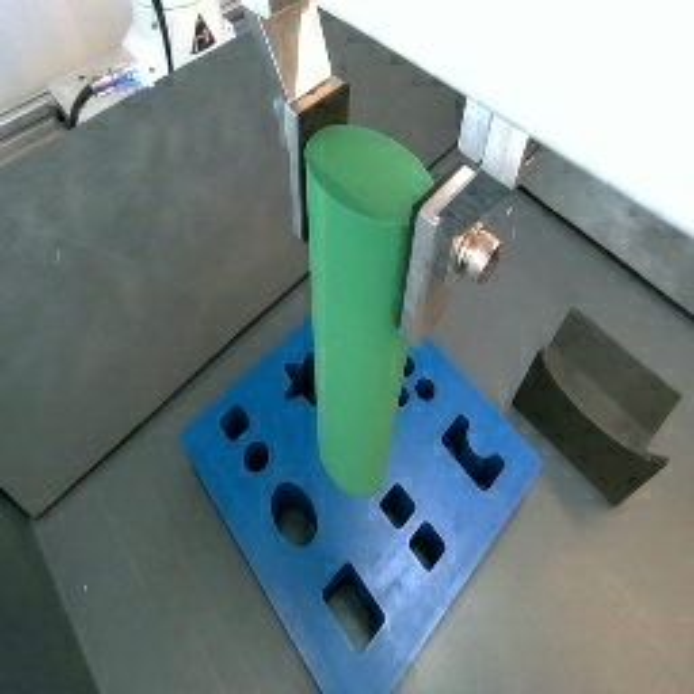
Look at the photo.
Which one is deeper in the image, the spot at pixel (418, 592) or the blue block located at (250, 435)?

The blue block located at (250, 435).

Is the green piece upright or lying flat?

The green piece is held roughly upright.

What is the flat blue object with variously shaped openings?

It is a board with cut-out holes of different shapes, resembling a shape-sorting or peg-insertion board.

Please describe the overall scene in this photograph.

A robotic gripper with metal fingers holds a long green piece above a blue board containing holes of various shapes. A dark block with a curved recess rests on the grey surface to the right. Grey panels surround the work area, and white equipment is partly visible at the upper left.

checking depth order, the spot at pixel (516, 448) or the spot at pixel (359, 456) nearer the camera?

The spot at pixel (359, 456).

Estimate depth: the spot at pixel (668, 597). Spell it out.

Fifteen inches.

Is it the case that the spot at pixel (155, 643) lies farther from the camera than the spot at pixel (177, 267)? Return a boolean.

False

